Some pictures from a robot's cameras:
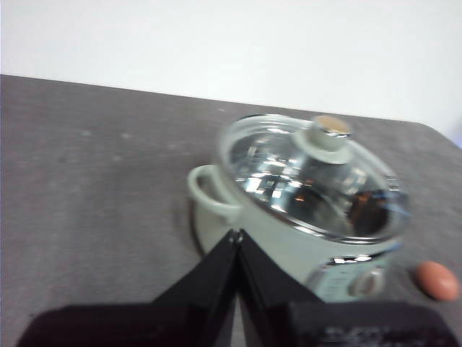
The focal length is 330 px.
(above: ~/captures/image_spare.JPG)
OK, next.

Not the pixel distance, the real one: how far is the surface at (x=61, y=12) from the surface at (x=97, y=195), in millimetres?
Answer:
391 millimetres
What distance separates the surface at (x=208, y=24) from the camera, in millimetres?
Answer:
696 millimetres
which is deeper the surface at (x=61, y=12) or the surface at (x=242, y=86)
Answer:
the surface at (x=242, y=86)
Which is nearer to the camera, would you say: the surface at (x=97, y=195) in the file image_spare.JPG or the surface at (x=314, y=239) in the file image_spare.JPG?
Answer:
the surface at (x=314, y=239) in the file image_spare.JPG
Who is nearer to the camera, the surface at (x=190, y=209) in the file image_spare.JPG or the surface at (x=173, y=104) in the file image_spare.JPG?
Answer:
the surface at (x=190, y=209) in the file image_spare.JPG
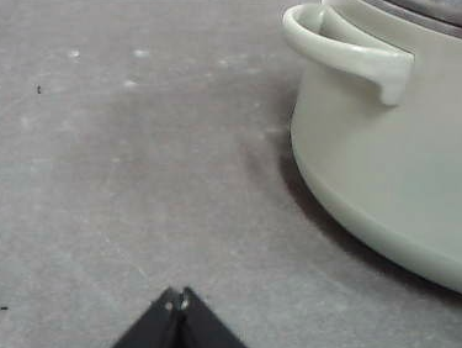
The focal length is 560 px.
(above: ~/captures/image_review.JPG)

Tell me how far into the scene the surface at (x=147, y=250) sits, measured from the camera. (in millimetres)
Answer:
303 millimetres
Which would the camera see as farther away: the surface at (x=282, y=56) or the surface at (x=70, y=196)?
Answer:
the surface at (x=282, y=56)
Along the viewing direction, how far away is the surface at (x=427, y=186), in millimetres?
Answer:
262 millimetres
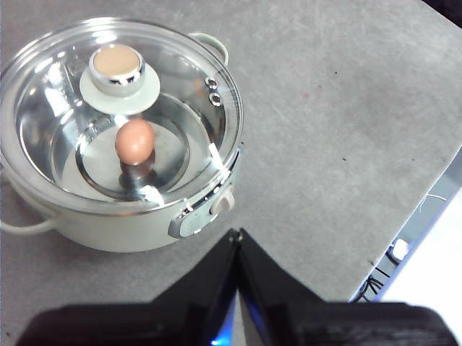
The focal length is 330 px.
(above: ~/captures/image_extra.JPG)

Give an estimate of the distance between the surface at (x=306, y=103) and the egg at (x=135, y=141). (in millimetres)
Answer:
313 millimetres
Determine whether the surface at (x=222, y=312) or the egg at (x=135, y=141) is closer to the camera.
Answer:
the surface at (x=222, y=312)
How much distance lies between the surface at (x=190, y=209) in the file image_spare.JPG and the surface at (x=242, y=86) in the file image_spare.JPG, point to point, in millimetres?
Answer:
437 millimetres
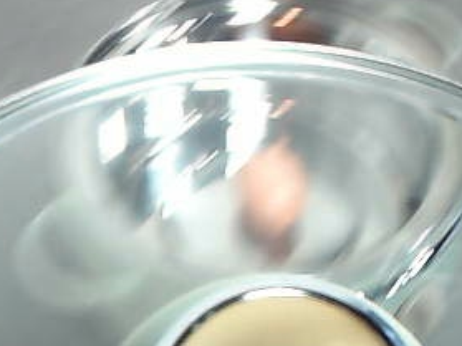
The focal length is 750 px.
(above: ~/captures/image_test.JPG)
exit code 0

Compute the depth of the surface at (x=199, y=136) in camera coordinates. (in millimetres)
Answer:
209 millimetres
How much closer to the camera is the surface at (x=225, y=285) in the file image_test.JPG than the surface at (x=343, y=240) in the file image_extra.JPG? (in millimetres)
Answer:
339 millimetres
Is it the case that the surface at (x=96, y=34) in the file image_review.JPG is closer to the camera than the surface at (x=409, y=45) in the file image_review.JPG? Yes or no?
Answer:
no
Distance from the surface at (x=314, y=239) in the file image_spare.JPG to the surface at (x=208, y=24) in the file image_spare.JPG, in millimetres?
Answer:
564 millimetres
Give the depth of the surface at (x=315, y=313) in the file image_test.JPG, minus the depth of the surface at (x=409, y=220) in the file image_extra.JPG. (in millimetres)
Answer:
-414 millimetres
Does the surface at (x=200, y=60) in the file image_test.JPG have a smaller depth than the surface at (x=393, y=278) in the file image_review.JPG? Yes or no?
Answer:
yes
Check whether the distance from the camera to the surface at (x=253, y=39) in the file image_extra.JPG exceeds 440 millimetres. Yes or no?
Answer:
yes
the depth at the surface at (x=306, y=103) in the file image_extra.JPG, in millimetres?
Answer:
557 millimetres
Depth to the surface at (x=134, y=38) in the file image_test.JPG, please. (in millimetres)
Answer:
481 millimetres
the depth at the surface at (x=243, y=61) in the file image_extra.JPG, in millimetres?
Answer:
577 millimetres
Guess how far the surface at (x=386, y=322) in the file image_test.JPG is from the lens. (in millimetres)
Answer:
112 millimetres
